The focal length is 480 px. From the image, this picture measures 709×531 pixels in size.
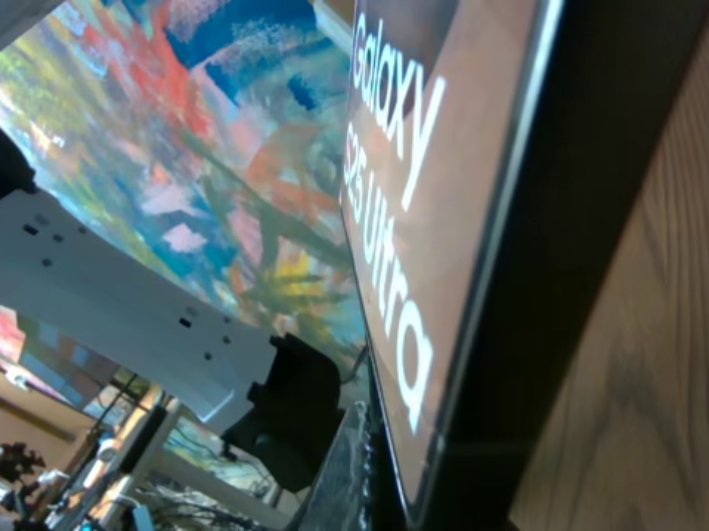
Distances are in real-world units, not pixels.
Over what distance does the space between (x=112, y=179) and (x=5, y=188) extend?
40.04 inches

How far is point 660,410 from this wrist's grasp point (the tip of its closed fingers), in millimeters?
253

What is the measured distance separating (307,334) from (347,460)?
1384 mm

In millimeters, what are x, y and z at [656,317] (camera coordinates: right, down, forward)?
(202, 35, 310)

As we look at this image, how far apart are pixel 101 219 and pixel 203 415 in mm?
1230

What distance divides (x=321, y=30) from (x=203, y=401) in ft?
2.090

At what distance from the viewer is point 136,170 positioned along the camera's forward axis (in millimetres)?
1161

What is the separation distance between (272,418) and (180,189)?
948 mm

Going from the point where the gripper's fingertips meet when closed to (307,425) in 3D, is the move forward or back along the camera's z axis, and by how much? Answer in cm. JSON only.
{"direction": "forward", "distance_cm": 24.5}

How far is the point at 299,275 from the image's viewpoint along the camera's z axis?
124.9cm

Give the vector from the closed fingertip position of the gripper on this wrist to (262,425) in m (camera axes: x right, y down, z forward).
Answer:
(-0.066, 0.074, 0.233)

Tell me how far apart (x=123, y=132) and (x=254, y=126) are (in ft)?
1.147

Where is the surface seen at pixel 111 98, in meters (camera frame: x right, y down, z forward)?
(-0.508, -0.352, 1.022)

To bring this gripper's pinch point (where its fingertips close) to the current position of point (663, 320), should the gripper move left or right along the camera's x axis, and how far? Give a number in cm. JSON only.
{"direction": "right", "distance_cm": 19.9}

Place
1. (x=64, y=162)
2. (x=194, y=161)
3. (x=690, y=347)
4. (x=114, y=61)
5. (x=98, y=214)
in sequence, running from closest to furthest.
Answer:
(x=690, y=347), (x=114, y=61), (x=194, y=161), (x=64, y=162), (x=98, y=214)

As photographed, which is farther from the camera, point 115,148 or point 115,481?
point 115,481

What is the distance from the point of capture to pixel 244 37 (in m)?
0.812

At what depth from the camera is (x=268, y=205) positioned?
43.12 inches

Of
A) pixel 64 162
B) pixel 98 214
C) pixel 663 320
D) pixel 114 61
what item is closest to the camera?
pixel 663 320

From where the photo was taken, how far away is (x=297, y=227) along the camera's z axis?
1114 millimetres

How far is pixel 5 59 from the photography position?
1051 millimetres

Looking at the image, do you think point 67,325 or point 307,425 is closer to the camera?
point 67,325

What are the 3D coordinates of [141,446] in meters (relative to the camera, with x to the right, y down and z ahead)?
(-0.549, 0.467, 1.259)

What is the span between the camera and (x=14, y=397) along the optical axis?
10.469 feet

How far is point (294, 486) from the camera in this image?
1.128 feet

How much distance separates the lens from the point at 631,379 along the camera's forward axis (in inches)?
11.75

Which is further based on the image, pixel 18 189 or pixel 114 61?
pixel 114 61
